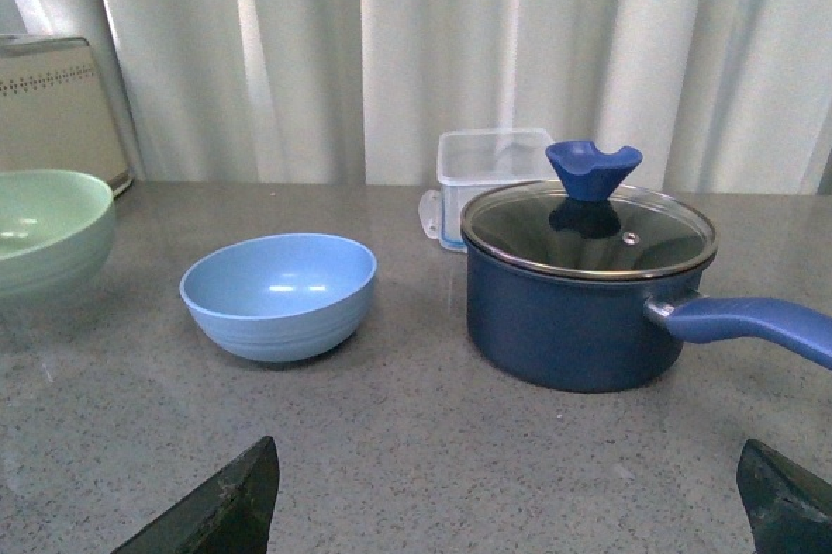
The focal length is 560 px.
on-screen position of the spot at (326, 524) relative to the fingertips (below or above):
below
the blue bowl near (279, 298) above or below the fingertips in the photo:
above
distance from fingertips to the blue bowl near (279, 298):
380 mm
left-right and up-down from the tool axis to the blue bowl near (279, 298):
147 mm to the left, then 135 mm down
